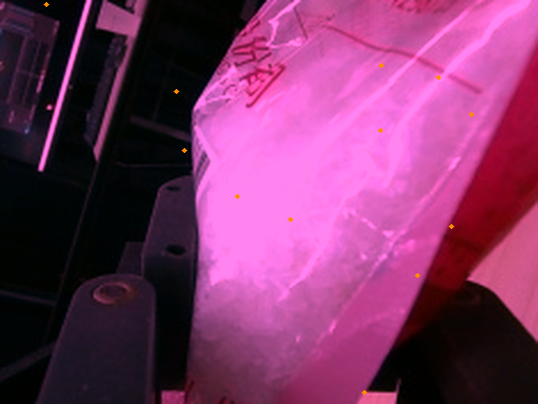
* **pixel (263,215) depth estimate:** 3 in
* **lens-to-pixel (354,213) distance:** 3 in
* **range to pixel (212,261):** 3 in
